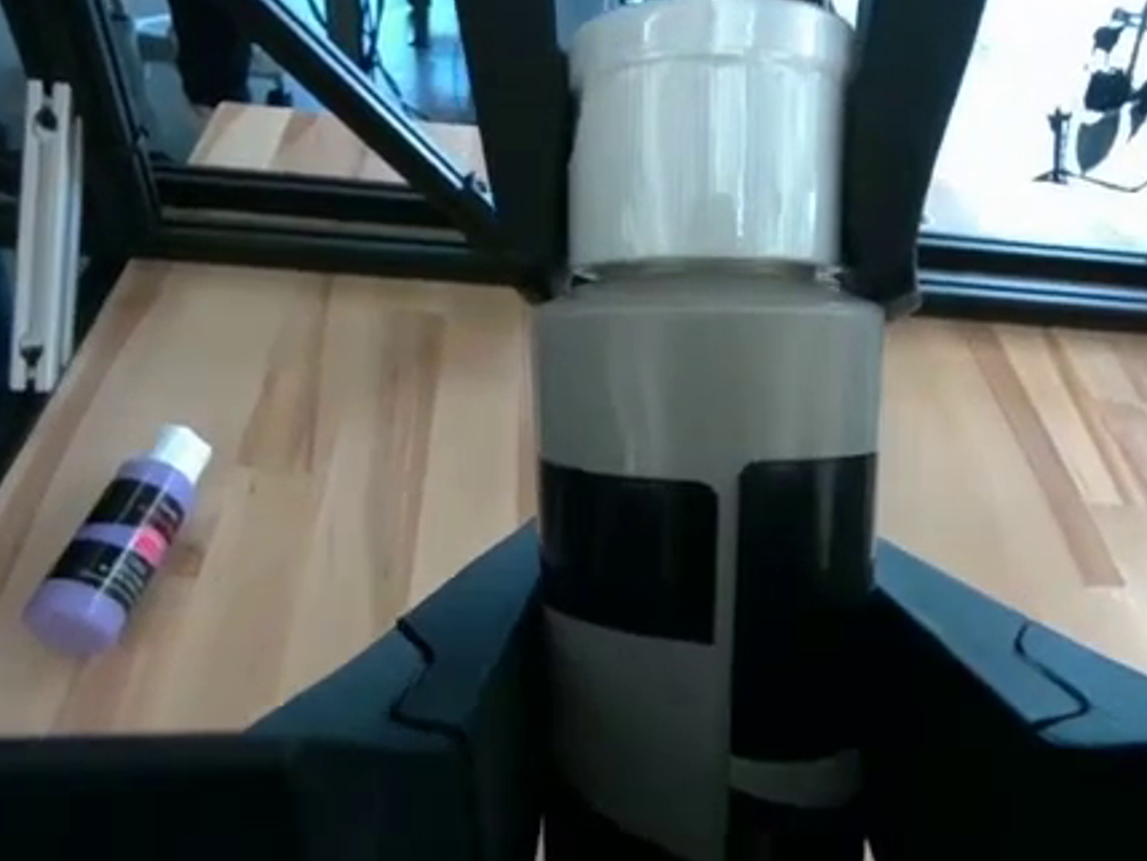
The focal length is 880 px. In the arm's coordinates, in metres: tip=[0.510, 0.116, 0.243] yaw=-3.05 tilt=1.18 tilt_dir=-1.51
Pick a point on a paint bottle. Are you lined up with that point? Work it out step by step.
Paint bottle: at (86, 594)
Spot straight below the gripper: (706, 558)
Gap right in the image ≈ -0.196 m
Gap up in the image ≈ 0.122 m, after correcting for the viewing angle (in raw pixels, the point is below the landing spot)
Image right, in the arm's axes = (cos(yaw), sin(yaw)) = (cos(-3.05), sin(-3.05)) = (-0.996, -0.091)
Image up, in the arm's axes = (-sin(yaw), cos(yaw)) = (0.091, -0.996)
Move = gap right · image right + gap up · image up = -0.196 · (-0.996, -0.091) + 0.122 · (0.091, -0.996) = (0.206, -0.104) m
New position = tip + move = (0.510, 0.116) + (0.206, -0.104) = (0.716, 0.012) m
Distance to move = √(0.206² + (-0.104)²) = 0.231 m
Lined up (within 0.02 m)? 0.231 ≥ 0.02, so no
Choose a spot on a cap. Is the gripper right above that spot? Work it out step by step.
Cap: at (183, 447)
Spot straight below the gripper: (706, 558)
Gap right in the image ≈ -0.188 m
Gap up in the image ≈ 0.200 m
Image right, in the arm's axes = (cos(yaw), sin(yaw)) = (cos(-3.05), sin(-3.05)) = (-0.996, -0.091)
Image up, in the arm's axes = (-sin(yaw), cos(yaw)) = (0.091, -0.996)
Move = gap right · image right + gap up · image up = -0.188 · (-0.996, -0.091) + 0.200 · (0.091, -0.996) = (0.205, -0.182) m
New position = tip + move = (0.510, 0.116) + (0.205, -0.182) = (0.715, -0.066) m
Distance to move = √(0.205² + (-0.182)²) = 0.274 m
Lined up (within 0.02 m)? 0.274 ≥ 0.02, so no
